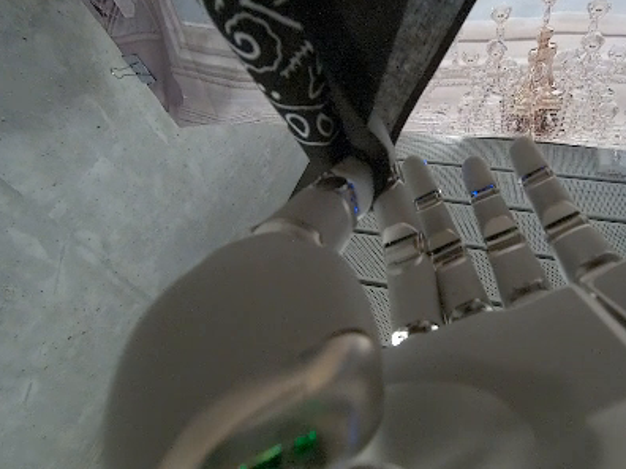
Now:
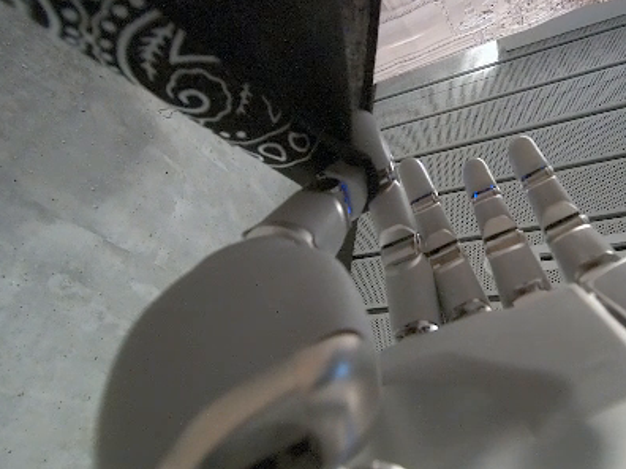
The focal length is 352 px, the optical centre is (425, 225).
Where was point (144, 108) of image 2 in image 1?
[96, 56]
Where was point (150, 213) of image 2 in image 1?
[63, 162]
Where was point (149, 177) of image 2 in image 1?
[75, 126]
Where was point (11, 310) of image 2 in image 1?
out of view
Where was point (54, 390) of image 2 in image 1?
out of view
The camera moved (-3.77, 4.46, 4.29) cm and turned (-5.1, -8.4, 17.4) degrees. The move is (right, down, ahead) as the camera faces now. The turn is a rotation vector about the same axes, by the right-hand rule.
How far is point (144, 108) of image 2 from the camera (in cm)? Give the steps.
Match in image 1: (96, 56)
Lens distortion: small, but non-square pixels can throw off triangulation
Depth by eye ≈ 73.6 cm
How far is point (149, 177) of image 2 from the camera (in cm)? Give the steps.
Match in image 1: (75, 126)
Lens distortion: small, but non-square pixels can throw off triangulation
Depth by eye ≈ 72.5 cm
